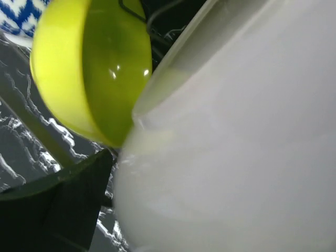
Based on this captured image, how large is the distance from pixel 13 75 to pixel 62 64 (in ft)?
0.853

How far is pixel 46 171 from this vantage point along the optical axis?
12.37 inches

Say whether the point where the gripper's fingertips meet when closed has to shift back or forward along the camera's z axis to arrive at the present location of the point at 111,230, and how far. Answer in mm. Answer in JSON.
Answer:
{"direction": "forward", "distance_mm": 146}

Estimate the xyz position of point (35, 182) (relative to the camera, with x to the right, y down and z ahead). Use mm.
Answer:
(-56, 23, 86)

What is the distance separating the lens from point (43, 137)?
0.300m

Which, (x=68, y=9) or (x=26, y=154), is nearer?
(x=68, y=9)

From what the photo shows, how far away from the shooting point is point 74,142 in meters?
0.283

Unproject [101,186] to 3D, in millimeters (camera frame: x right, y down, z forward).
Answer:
(-43, 37, 130)

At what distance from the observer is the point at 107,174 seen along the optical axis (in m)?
0.141

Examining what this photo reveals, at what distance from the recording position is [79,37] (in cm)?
9.7

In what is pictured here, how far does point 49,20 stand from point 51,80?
3.0 centimetres

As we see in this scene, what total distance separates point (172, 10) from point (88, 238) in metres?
0.204

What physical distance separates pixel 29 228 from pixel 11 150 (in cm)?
34.4

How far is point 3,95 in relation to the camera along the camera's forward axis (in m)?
0.310

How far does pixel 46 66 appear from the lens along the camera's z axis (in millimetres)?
106

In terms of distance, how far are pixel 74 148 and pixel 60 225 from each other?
0.729ft

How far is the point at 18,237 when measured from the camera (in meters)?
0.061

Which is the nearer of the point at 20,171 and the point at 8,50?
the point at 8,50

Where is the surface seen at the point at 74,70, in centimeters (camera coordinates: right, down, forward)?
(-4.7, -2.9, 10.1)

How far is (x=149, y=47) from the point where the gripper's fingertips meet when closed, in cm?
10.6

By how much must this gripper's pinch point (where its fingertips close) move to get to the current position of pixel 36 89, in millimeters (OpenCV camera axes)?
(-184, -73, 136)

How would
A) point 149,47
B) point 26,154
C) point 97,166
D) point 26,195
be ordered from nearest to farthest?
point 26,195, point 97,166, point 149,47, point 26,154

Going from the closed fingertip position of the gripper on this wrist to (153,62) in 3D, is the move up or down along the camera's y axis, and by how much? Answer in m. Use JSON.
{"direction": "up", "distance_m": 0.088}

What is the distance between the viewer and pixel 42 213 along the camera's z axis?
0.069m

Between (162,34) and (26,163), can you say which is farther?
(26,163)

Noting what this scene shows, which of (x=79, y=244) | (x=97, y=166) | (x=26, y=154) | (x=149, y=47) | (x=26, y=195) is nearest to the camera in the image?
(x=26, y=195)

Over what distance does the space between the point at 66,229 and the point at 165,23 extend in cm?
19.5
